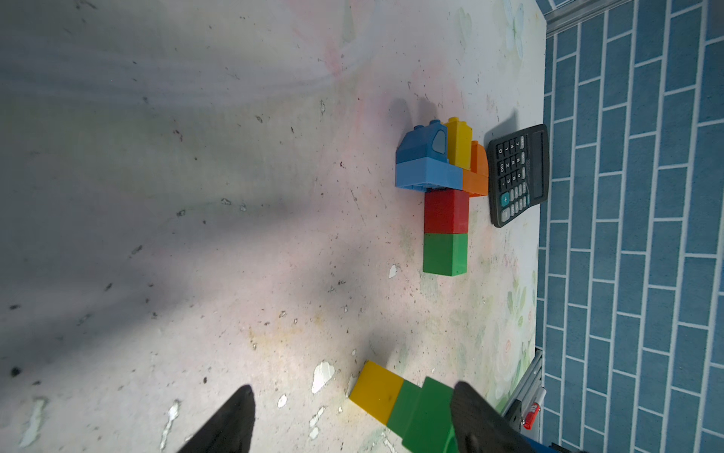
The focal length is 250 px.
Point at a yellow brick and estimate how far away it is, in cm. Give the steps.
Location: (376, 392)
Endpoints: (356, 382), (395, 402)
Size in the image = sqrt((395 - 356)^2 + (402 - 382)^2) = 44 px
Real size: about 3.5 cm
Distance = focal length * real size / size in the image = 250 * 3.5 / 44 = 19.9 cm
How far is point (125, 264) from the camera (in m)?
0.108
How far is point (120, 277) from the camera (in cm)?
10.7
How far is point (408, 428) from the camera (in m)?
0.158
